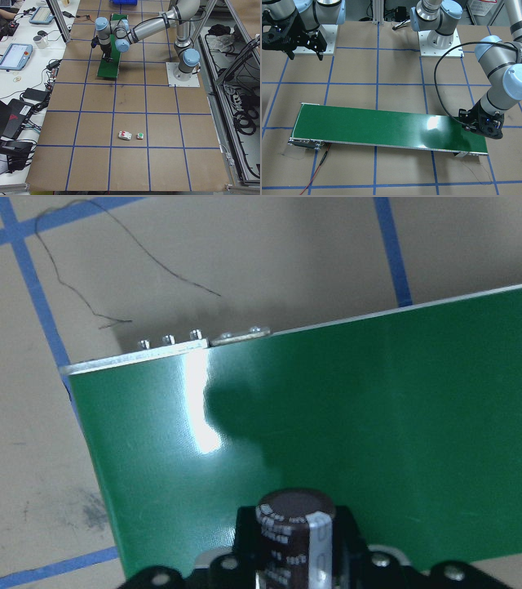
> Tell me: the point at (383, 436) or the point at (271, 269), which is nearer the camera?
The point at (383, 436)
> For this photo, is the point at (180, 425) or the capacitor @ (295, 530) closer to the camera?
The capacitor @ (295, 530)
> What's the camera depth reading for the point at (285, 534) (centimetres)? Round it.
13cm
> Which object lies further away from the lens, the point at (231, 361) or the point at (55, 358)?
The point at (55, 358)
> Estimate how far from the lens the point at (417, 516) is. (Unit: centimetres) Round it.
22cm
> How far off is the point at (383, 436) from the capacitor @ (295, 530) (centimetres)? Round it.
10cm
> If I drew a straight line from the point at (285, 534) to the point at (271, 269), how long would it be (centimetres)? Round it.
19cm
